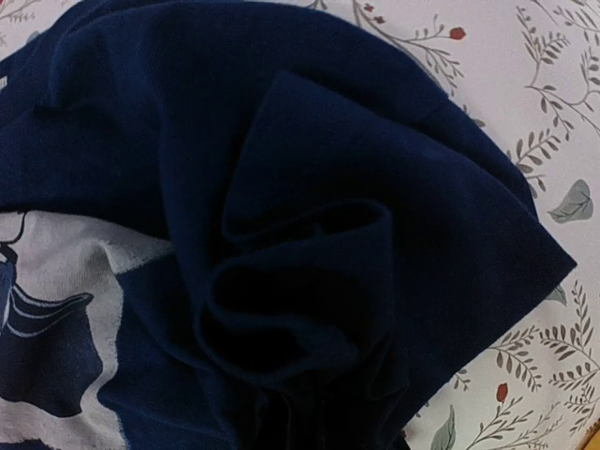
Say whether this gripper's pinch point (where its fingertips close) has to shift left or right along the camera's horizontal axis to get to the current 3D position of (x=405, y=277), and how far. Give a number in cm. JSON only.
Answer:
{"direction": "right", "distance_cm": 3.2}

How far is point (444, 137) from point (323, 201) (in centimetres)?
4.7

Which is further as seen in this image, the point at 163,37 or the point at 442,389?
the point at 442,389

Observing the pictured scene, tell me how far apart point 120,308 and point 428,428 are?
129mm

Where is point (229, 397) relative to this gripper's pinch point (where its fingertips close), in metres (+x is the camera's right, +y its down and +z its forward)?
(-0.026, 0.006, 0.000)

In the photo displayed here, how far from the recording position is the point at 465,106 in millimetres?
103

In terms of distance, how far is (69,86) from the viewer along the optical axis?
0.090 meters

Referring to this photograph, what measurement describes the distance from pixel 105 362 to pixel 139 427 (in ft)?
0.101

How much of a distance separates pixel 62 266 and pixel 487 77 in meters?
0.175

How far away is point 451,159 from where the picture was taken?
0.089m

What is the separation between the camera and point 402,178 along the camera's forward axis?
0.091 m

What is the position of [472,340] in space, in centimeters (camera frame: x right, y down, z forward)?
(6.0, 4.2, 9.7)

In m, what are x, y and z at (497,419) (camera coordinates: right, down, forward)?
(0.087, 0.088, 0.106)

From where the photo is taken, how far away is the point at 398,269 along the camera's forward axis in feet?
0.327

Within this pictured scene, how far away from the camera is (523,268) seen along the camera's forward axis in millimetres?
92

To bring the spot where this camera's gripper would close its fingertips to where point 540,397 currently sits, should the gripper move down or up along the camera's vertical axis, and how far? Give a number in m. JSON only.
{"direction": "down", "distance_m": 0.030}

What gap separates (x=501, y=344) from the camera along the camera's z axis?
0.344ft

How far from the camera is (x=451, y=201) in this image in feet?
0.298

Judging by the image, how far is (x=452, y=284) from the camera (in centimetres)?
9.7

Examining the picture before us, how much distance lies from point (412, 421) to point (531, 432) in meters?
0.075

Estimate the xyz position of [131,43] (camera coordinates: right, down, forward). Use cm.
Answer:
(-5.6, -5.9, 8.3)

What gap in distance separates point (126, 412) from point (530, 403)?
0.177 metres

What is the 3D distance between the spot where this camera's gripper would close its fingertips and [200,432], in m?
0.048
